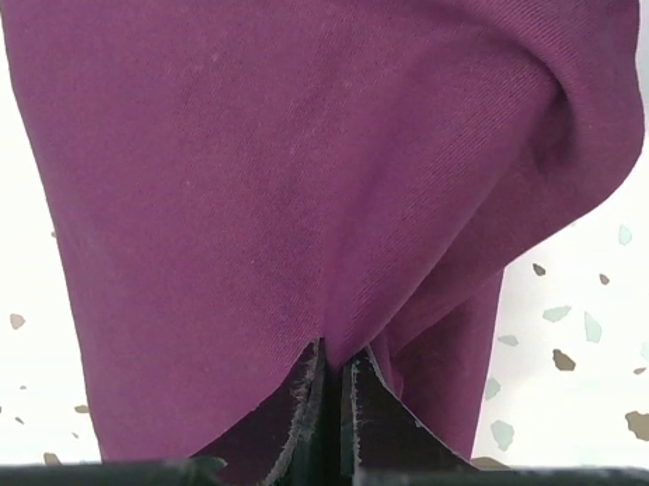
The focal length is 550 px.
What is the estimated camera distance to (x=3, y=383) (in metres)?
0.311

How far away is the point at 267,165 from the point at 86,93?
6.3 centimetres

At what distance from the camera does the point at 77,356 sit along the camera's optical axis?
0.949ft

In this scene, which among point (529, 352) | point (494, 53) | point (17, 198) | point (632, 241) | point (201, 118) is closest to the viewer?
point (494, 53)

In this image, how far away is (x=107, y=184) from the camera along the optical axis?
180 mm

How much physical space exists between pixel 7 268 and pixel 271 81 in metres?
0.194

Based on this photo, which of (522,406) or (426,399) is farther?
(522,406)

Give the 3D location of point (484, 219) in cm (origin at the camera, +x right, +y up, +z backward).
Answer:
(4.6, 0.7, -15.5)

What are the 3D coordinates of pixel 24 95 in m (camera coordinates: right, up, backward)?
(-0.098, 0.048, -0.188)

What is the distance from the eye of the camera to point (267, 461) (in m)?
0.073

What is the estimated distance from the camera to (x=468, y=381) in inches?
8.10

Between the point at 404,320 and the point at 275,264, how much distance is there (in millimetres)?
45

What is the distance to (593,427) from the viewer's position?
23.0 centimetres

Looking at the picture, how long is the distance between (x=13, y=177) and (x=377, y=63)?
7.57 inches

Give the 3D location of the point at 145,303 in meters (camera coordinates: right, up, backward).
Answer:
(-0.060, -0.021, -0.190)

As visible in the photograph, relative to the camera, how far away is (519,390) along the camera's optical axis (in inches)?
9.15

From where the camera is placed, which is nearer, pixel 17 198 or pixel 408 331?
pixel 408 331

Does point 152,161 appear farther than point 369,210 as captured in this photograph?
Yes

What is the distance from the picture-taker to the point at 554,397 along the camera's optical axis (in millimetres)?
229

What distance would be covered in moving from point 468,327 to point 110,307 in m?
0.129

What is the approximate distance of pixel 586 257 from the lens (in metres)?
0.204

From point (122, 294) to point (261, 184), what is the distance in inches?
2.68

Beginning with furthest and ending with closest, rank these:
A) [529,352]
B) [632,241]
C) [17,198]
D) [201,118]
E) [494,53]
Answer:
[17,198] → [529,352] → [632,241] → [201,118] → [494,53]
